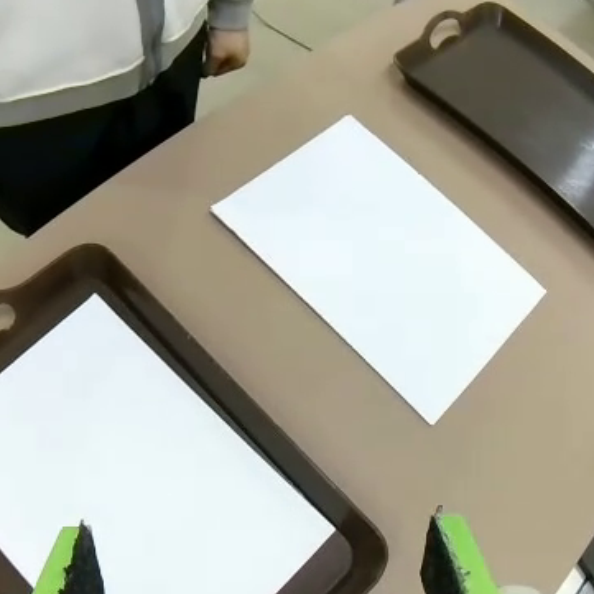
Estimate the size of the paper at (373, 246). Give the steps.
True size ≈ 29.4 cm
Endpoints: (284, 160), (489, 358)
Apparent size = √((489 - 284)² + (358 - 160)²) = 285 px
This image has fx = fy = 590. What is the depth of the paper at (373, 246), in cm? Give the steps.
Distance = focal length · true size / apparent size = 590 · 29.4 / 285 = 60.9 cm
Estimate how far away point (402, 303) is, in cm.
55.9
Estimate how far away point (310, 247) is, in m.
0.57
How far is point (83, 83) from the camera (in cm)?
57.4
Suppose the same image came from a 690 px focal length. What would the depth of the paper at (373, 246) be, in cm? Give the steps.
Distance = focal length · true size / apparent size = 690 · 29.4 / 285 = 71.2 cm
